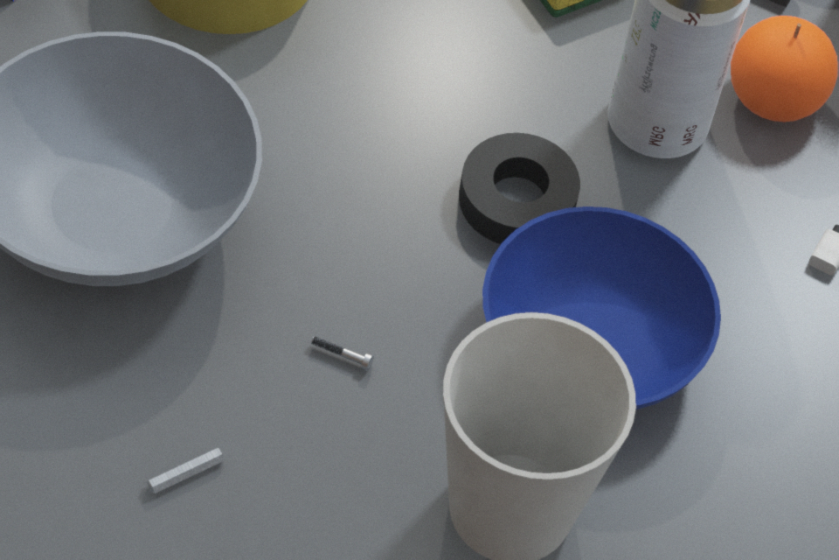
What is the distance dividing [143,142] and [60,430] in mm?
190

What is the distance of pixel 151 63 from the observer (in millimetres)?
1176

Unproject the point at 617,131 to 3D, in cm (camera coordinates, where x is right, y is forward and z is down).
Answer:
(11.5, 121.4, -8.6)

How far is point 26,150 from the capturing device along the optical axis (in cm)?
116.6

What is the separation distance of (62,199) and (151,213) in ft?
0.165

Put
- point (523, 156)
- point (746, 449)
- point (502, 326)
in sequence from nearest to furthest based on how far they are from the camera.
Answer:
point (502, 326), point (746, 449), point (523, 156)

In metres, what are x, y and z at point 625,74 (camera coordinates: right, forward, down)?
(0.117, 1.180, -0.116)

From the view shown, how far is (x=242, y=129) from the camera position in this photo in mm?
1152

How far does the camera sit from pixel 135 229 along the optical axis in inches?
45.42

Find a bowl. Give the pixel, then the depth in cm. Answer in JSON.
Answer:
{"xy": [613, 290], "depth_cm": 115.7}

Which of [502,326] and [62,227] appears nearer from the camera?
[502,326]

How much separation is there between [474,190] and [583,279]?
0.260ft

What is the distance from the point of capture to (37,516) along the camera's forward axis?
41.50 inches

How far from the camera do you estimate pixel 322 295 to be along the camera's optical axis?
1.144 metres

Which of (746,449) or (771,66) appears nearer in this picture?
(746,449)

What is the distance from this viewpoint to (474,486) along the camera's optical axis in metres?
0.997

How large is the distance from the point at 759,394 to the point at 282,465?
0.263 metres

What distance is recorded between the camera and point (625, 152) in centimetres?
121.8
